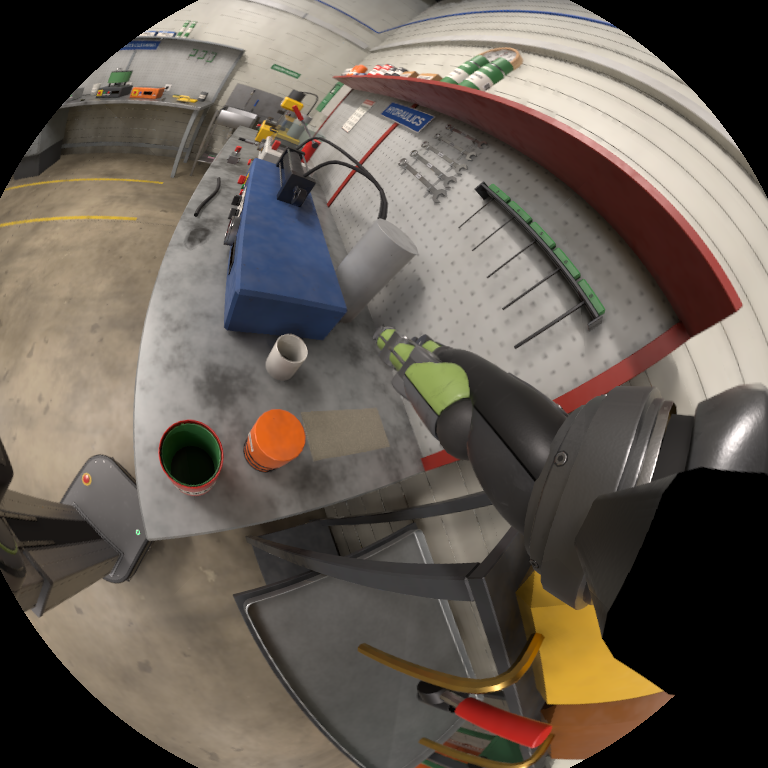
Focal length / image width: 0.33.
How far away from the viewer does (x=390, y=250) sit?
0.56 m

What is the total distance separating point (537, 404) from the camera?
0.07m

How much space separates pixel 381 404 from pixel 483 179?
0.72 metres

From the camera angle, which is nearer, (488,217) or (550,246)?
(550,246)

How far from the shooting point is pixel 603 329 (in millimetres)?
372

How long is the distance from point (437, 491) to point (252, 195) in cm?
111.1

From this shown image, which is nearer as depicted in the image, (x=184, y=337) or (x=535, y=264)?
(x=184, y=337)

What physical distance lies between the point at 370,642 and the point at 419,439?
581 mm

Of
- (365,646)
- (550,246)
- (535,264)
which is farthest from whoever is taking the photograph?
(535,264)

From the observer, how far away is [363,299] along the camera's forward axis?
0.69m

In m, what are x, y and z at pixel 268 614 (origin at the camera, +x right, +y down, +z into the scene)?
(-0.227, 0.454, 0.324)

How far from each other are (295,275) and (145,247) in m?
1.84

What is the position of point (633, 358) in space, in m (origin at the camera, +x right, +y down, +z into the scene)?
(0.471, -0.048, 0.321)

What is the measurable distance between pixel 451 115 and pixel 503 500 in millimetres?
1155

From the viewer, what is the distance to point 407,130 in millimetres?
723

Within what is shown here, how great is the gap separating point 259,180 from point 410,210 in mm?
549

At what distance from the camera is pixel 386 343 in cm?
15.0

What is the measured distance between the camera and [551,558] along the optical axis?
1.51 inches

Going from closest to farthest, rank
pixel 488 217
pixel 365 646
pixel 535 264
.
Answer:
pixel 365 646, pixel 535 264, pixel 488 217

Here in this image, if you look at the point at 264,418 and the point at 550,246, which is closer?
the point at 264,418

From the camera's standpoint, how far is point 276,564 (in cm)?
87.4

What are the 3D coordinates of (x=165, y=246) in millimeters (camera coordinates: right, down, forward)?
(-1660, -1044, 1246)

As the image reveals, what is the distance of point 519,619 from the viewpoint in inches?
6.92
